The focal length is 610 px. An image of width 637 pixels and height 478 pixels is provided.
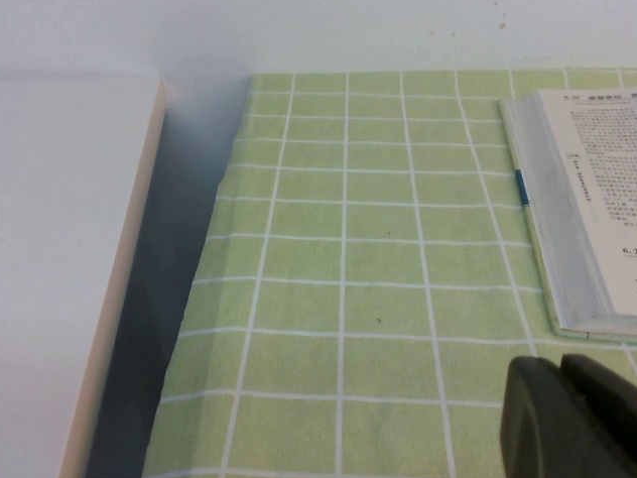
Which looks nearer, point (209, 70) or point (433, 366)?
point (433, 366)

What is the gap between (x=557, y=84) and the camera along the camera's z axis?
564 millimetres

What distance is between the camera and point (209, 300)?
34.5cm

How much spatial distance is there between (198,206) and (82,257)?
29.3 cm

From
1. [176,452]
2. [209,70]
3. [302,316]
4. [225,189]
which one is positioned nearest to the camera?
[176,452]

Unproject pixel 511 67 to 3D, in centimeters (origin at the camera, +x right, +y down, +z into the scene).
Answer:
(18.3, -16.3, 58.6)

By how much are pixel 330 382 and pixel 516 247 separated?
0.157 m

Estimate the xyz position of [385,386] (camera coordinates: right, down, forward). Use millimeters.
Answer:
(33, 72, 297)

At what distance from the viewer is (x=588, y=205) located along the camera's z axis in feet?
1.289

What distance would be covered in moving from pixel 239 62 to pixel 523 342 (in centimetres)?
37.7

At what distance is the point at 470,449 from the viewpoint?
270 millimetres

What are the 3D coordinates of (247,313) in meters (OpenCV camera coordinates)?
(-0.039, 0.041, 0.336)

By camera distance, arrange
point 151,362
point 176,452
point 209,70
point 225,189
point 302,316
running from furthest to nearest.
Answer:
point 151,362, point 209,70, point 225,189, point 302,316, point 176,452

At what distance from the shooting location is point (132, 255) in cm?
39.3

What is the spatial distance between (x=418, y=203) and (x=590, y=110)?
0.181 m

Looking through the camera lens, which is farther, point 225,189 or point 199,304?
point 225,189

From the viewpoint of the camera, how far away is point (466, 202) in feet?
1.374

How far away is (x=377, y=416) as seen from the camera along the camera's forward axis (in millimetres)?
283

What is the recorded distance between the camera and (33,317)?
1.103 feet

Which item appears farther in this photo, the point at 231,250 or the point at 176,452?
the point at 231,250

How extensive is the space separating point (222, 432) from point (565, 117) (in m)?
0.366

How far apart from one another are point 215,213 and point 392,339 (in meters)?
0.159

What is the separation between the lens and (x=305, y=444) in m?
0.272
